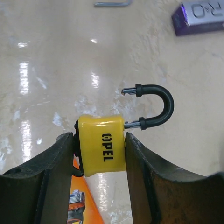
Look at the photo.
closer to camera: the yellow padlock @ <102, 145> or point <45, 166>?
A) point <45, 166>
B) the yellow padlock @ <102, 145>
A
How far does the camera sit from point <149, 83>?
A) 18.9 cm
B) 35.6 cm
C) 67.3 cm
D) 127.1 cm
B
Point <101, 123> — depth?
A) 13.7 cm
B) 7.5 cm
A
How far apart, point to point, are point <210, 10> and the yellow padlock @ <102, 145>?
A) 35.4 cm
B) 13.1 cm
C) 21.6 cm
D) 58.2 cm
A
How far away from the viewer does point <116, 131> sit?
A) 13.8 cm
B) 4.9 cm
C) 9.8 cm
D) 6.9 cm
A
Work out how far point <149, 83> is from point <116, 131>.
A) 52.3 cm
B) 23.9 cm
B
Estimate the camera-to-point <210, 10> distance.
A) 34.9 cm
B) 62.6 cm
A
